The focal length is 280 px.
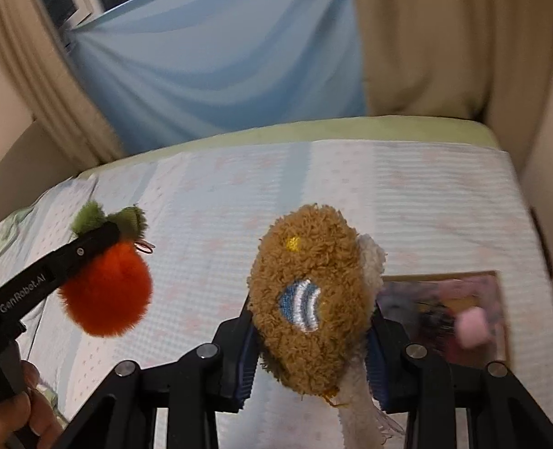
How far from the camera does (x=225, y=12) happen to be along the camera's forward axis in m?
0.72

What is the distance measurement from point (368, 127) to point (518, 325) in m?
0.62

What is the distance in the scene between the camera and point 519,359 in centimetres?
28.9

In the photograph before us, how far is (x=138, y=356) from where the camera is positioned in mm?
517

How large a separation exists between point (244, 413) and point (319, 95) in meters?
0.96

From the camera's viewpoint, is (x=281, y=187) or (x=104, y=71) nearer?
(x=281, y=187)

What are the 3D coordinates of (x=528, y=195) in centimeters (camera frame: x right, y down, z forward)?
(78.2, -9.3, 61.4)

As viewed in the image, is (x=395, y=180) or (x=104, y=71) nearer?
(x=395, y=180)

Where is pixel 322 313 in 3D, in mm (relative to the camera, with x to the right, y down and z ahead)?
(14, 28, 86)

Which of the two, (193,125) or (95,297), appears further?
(193,125)

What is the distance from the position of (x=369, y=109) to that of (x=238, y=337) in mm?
841

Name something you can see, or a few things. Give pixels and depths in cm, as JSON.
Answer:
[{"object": "bed", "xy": [422, 208], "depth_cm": 52.4}]

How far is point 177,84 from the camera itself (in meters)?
0.97

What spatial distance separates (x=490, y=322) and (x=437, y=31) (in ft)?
2.12

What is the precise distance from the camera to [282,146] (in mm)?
767

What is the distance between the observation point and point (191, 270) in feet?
2.00

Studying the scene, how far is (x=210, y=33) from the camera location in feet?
2.58

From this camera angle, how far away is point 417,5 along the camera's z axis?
1.468ft
